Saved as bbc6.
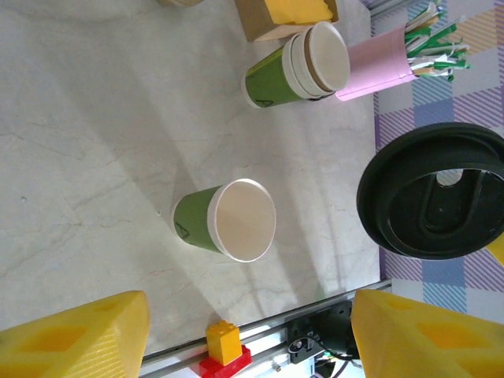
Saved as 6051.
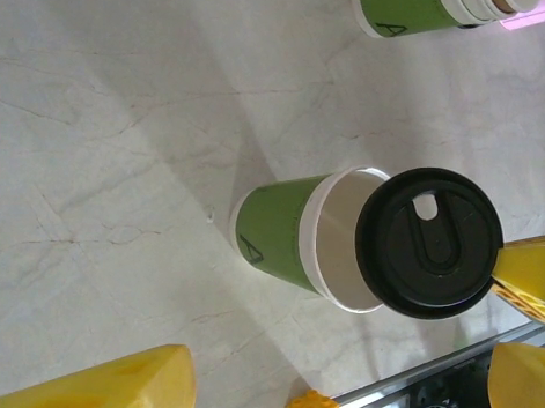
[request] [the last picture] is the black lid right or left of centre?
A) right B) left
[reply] A
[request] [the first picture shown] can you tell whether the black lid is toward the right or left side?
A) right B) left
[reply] A
